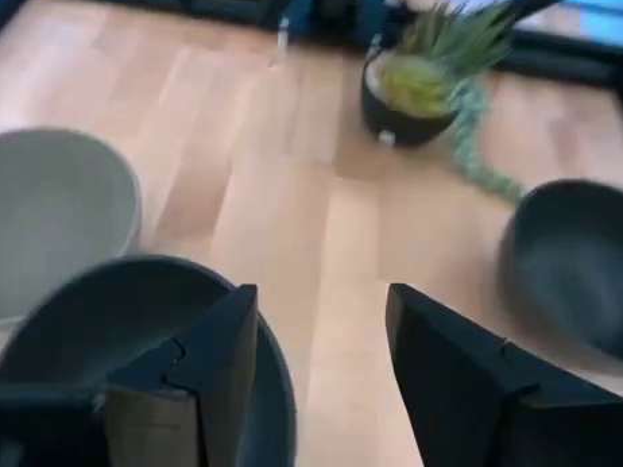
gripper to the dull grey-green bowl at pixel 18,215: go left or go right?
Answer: Confirmed: left.
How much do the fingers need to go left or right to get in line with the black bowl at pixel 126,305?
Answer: 10.0 centimeters left, approximately.
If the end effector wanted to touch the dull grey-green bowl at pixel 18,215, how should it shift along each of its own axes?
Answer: Shift 21.4 centimeters left, 4.9 centimeters down and 21.9 centimeters forward.
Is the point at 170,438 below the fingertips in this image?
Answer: Yes.
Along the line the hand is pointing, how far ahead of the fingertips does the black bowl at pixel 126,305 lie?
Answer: 12.3 centimeters ahead.
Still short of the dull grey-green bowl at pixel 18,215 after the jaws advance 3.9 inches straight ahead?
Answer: Yes
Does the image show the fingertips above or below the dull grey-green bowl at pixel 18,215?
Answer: The fingertips appear below the dull grey-green bowl at pixel 18,215 in the image.
